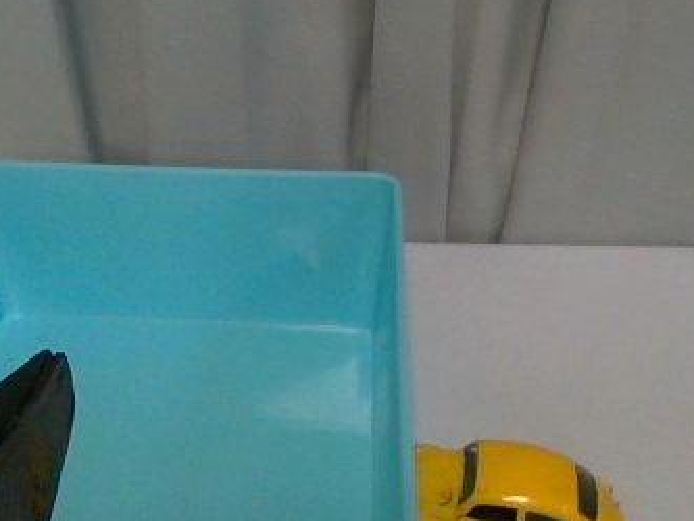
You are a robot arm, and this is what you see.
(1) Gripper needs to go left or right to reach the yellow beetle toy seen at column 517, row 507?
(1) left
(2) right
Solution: (2)
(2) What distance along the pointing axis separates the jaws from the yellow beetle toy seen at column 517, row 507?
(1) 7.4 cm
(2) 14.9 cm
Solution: (2)
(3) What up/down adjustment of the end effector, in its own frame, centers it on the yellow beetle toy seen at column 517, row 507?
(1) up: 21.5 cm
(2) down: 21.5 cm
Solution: (2)
